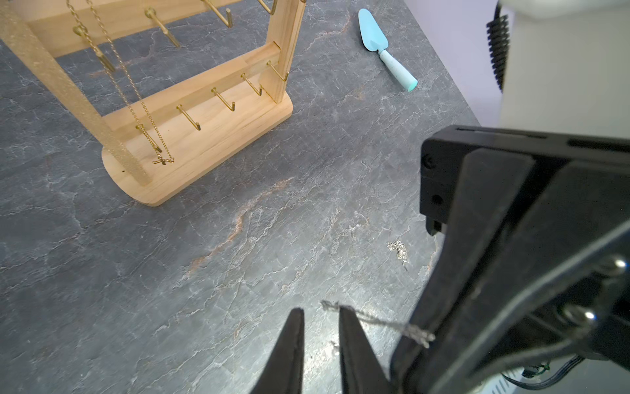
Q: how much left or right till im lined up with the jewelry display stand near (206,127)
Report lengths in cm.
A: 15.0 cm left
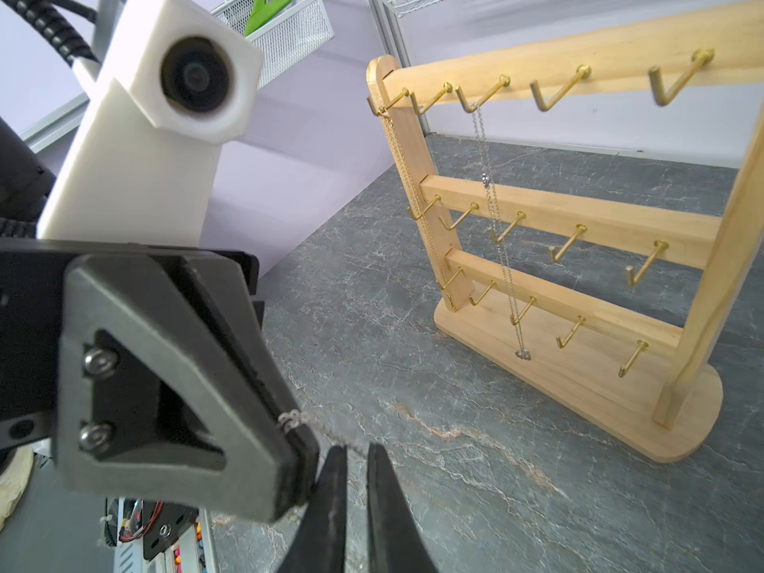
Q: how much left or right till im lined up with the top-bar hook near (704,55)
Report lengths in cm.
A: 12.7 cm right
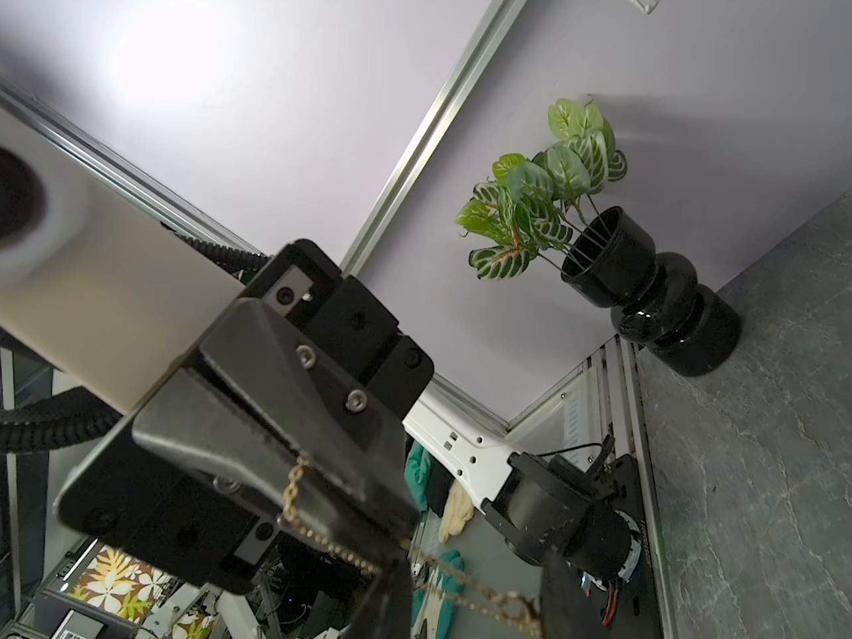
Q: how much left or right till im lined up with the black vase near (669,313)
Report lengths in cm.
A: 19.8 cm right
